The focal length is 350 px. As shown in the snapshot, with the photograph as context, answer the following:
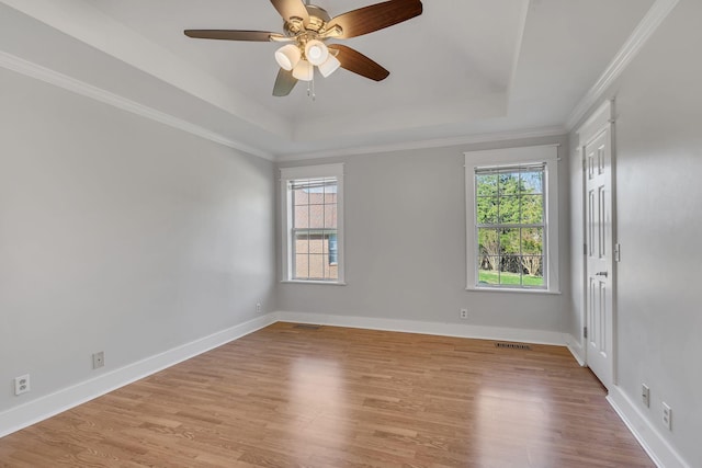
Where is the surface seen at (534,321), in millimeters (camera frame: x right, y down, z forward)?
(2137, 1020, 4109)

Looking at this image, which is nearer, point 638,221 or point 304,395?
point 638,221

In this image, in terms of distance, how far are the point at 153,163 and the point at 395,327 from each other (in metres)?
3.39

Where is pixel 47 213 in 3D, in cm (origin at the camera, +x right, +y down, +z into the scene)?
(-221, -15, 257)

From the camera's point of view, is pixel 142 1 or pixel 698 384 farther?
pixel 142 1

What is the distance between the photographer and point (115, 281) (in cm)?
305

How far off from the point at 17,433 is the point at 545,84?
15.2 feet

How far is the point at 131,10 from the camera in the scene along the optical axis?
2344 millimetres

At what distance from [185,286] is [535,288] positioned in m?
3.96

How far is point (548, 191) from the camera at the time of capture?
4.07 meters

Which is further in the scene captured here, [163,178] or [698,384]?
[163,178]

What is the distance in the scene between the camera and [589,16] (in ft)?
6.57

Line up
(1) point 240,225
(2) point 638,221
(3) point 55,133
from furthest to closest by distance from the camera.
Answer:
(1) point 240,225, (3) point 55,133, (2) point 638,221

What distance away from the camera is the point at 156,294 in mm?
3436

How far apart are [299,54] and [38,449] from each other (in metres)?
2.84

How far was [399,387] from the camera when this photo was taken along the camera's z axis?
2.95m

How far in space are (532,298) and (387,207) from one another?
2053mm

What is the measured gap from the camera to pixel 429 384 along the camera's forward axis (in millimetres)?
3002

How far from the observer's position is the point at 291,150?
4980 millimetres

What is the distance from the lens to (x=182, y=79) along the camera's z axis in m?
2.95

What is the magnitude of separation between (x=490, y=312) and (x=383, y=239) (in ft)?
5.26

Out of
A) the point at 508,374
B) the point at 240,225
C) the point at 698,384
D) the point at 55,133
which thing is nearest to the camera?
the point at 698,384

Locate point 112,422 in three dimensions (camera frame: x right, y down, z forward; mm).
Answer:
(-1663, 1315, 2463)
